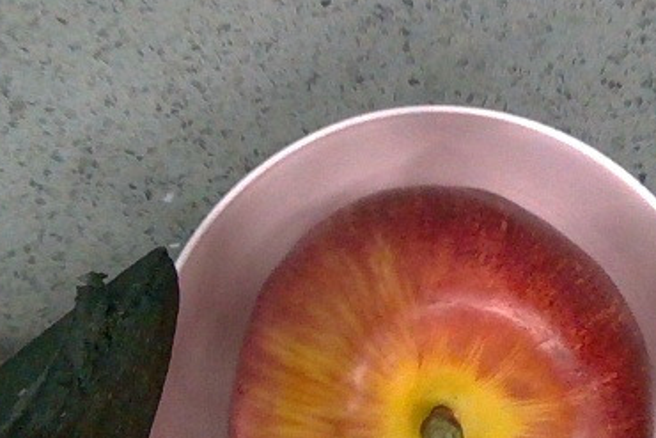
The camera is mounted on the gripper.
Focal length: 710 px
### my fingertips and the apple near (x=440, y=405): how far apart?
2 centimeters

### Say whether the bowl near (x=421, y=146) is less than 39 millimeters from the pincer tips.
no

